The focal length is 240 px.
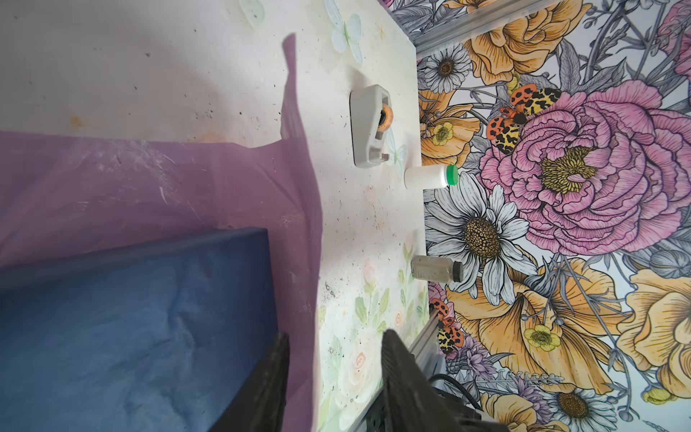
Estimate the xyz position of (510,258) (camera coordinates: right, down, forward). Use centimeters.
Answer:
(44.6, 12.1, 62.1)

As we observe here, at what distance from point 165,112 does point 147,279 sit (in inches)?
5.34

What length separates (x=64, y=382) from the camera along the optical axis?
0.328 feet

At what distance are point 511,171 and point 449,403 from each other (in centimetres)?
52.9

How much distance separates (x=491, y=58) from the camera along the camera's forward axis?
0.616m

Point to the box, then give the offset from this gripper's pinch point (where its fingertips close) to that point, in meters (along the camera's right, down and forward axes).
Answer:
(131, 318), offset (-0.098, -0.001, 0.023)

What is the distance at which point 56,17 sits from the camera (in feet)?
0.495

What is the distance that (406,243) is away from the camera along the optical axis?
1.850 ft

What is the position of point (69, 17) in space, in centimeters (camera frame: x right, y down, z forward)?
(-17.2, -11.5, 15.5)

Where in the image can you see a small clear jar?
(435, 268)

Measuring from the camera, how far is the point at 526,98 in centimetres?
57.9

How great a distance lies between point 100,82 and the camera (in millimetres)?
166

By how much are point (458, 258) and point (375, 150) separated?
46.6 centimetres

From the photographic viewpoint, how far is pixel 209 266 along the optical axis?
0.476 feet

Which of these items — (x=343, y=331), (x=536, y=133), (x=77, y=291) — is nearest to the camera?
(x=77, y=291)

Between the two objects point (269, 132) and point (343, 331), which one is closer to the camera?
point (269, 132)

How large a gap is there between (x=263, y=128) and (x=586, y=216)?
0.690 meters

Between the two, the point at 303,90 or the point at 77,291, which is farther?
the point at 303,90

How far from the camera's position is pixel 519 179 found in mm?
598
